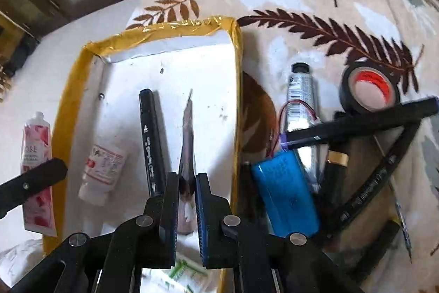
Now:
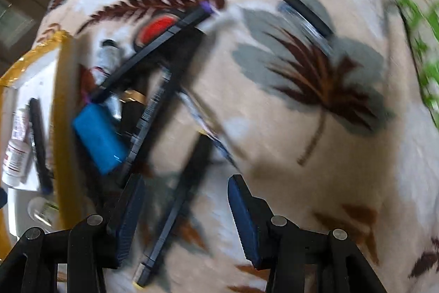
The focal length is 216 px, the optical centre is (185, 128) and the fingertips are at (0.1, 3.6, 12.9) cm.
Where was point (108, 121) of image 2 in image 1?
[304, 178]
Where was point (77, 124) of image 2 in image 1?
[262, 168]
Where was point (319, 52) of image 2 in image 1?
out of view
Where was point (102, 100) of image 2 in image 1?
[298, 147]
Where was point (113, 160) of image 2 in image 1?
[310, 232]
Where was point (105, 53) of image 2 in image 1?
[304, 82]
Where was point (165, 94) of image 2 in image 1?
[385, 176]
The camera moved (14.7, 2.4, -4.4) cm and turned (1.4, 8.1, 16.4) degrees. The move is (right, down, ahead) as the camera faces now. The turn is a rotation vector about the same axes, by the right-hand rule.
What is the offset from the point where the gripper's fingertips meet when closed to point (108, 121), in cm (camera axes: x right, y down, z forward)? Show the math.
Same point in image 1: (304, 178)
Lens distortion: too large to triangulate
Estimated depth ≈ 19.4 cm
Right of the camera ≈ -7.2 cm
Down from the camera ≈ -0.7 cm
Offset = (right, down, depth) - fingertips = (-7.2, -0.7, 19.4) - (0.1, 3.6, 12.9) = (-7.3, -4.3, 6.5) cm
Between the fingers? no
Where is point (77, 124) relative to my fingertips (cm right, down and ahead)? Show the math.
Same point in image 1: (262, 168)
Lens distortion: too large to triangulate
Estimated depth ≈ 19.5 cm
Right of the camera ≈ -10.6 cm
Down from the camera ≈ -0.4 cm
Offset = (right, down, depth) - fingertips = (-10.6, -0.4, 19.5) - (0.1, 3.6, 12.9) = (-10.7, -4.0, 6.6) cm
Between the fingers? no
